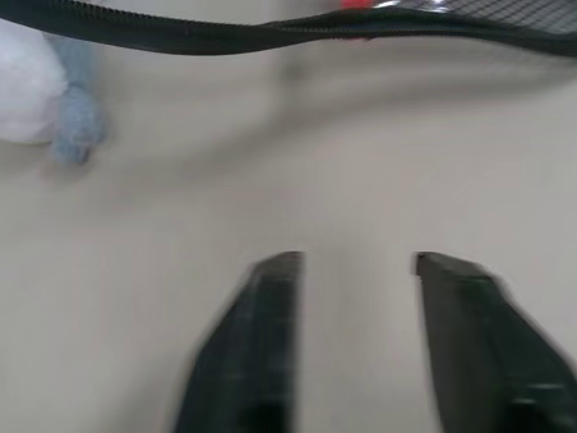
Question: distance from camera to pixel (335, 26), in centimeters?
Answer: around 16.2 cm

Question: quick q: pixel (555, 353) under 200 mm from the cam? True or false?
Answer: true

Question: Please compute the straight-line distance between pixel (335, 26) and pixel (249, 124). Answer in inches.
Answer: around 1.7 in

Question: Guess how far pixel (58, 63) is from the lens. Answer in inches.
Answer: around 6.1 in

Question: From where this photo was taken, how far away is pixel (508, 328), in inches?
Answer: around 2.8 in

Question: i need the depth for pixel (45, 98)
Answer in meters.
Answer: around 0.155 m

